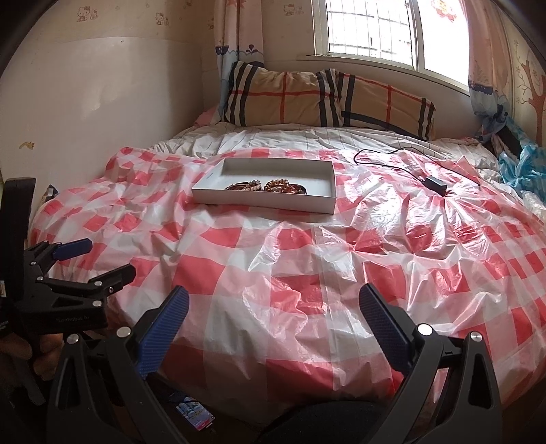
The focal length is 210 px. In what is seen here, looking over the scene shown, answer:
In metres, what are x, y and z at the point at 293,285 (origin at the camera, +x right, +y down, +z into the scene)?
(0.022, 0.064, 0.233)

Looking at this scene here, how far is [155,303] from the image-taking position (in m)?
0.199

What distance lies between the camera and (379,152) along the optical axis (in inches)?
27.17

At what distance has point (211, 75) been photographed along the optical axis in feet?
3.618

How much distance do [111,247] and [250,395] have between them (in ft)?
0.993

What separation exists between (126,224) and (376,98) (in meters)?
1.187

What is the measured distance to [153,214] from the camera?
37.7 cm

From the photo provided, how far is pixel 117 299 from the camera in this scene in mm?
198

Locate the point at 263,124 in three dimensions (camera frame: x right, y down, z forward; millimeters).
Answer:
(-57, -556, 1015)

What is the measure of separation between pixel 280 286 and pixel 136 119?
1.027m

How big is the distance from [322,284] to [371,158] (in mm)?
561

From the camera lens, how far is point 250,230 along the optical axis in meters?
0.336

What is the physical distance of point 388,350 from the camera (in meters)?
0.073

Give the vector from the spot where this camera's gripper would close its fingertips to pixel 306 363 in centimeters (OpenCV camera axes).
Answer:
(2.6, 7.5, 1.7)

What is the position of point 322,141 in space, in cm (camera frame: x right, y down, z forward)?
(20.1, -36.2, 79.8)

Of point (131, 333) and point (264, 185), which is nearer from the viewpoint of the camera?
point (131, 333)

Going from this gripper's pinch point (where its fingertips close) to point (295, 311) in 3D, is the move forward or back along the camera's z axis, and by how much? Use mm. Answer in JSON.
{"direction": "forward", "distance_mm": 69}

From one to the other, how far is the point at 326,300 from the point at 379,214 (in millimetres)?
213

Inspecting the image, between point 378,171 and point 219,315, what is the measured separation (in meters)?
0.502

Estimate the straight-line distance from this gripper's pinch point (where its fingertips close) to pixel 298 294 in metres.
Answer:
0.102

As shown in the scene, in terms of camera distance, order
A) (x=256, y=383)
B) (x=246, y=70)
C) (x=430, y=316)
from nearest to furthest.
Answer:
(x=256, y=383) → (x=430, y=316) → (x=246, y=70)

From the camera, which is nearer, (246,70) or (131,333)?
(131,333)

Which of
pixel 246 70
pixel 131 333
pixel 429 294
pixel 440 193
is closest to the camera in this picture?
pixel 131 333

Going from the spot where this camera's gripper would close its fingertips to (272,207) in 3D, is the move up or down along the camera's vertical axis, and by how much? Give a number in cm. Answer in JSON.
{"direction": "up", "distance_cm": 7.8}

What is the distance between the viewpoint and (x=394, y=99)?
832mm

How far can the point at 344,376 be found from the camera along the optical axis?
0.136 m

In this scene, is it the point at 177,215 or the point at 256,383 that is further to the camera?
the point at 177,215
